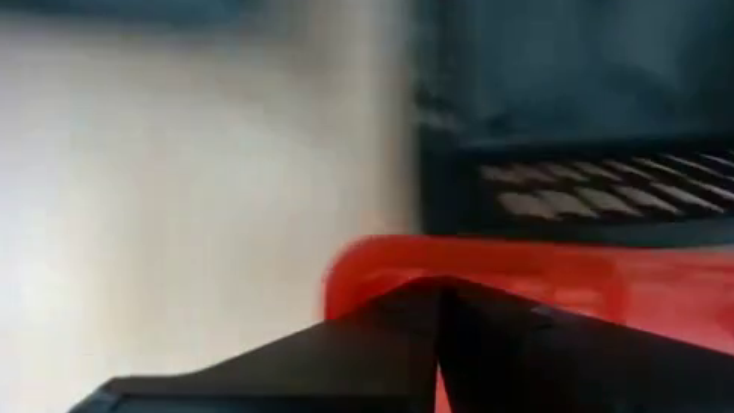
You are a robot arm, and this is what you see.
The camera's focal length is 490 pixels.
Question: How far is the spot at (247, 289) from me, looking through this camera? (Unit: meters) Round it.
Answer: 0.15

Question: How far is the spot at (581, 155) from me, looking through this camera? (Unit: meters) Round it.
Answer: 0.15

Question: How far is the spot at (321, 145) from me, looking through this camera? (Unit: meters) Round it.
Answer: 0.16

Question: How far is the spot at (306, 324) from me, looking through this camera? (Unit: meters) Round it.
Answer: 0.15

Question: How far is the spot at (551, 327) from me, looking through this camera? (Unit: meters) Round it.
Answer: 0.06

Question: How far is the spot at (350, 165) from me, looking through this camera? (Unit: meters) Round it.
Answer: 0.16

